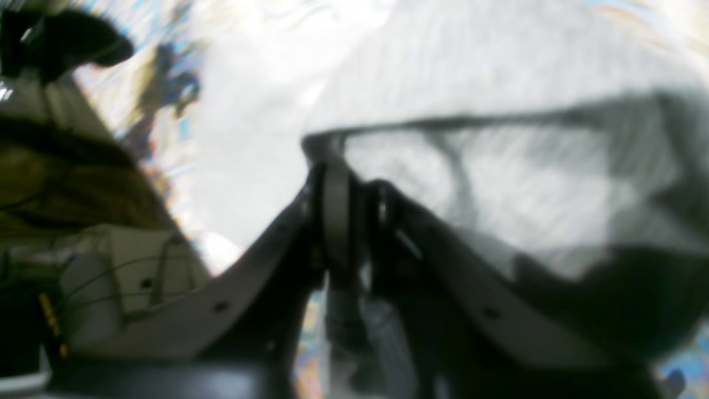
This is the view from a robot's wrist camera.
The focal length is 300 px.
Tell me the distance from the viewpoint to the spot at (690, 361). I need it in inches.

roughly 5.1 inches

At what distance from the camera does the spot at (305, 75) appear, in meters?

roughly 0.247 meters

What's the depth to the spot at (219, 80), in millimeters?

roughly 302 millimeters

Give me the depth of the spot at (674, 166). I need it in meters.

roughly 0.134 meters

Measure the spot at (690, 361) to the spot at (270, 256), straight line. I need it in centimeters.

roughly 18.6 centimeters

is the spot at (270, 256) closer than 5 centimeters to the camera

no

